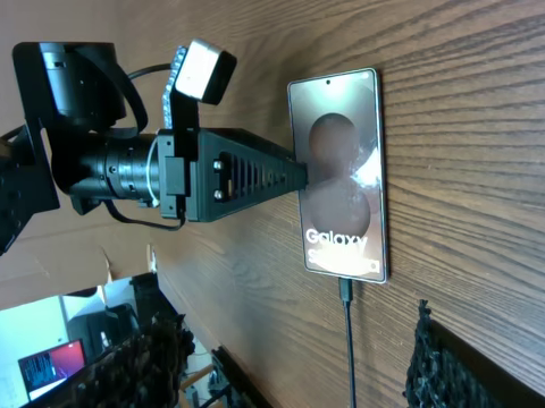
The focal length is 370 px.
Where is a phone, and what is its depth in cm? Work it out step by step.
Pixel: (335, 118)
Opposite edges: (332, 75), (347, 276)
Apparent span = sqrt((347 - 332)^2 + (276 - 75)^2) = 202 px
Real span: about 16.8 cm
Distance = focal length * real span / apparent span = 370 * 16.8 / 202 = 30.8 cm
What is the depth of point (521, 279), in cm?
21.0
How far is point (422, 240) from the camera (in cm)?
26.1
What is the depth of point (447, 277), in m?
0.25
